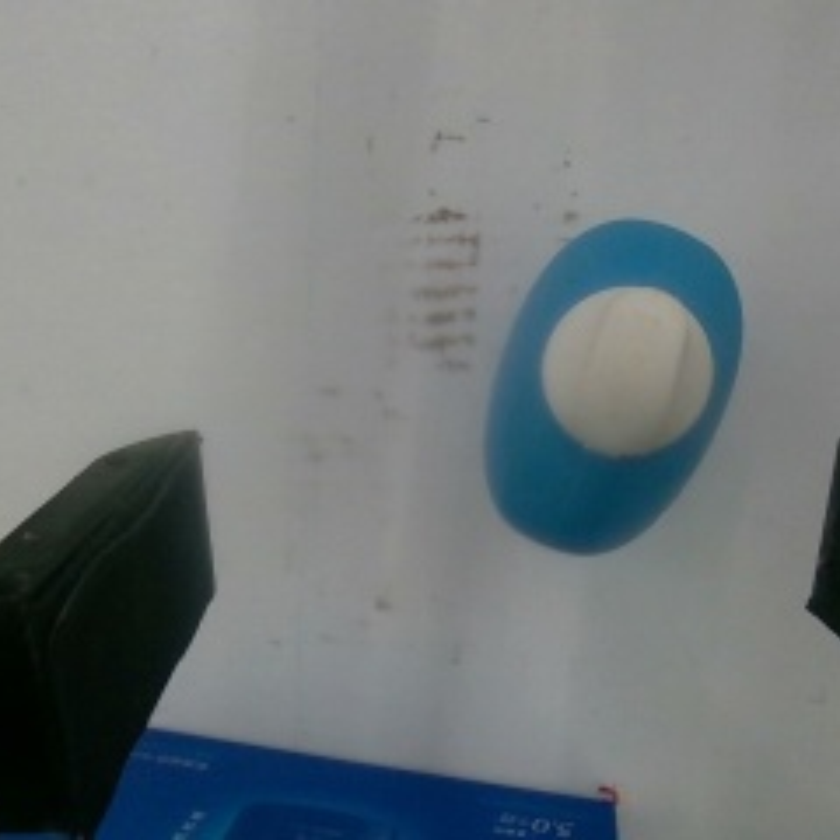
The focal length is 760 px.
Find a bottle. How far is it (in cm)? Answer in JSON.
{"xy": [617, 404], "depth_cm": 14.7}
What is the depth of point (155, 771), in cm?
34.6
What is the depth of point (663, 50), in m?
0.318
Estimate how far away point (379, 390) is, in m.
0.350
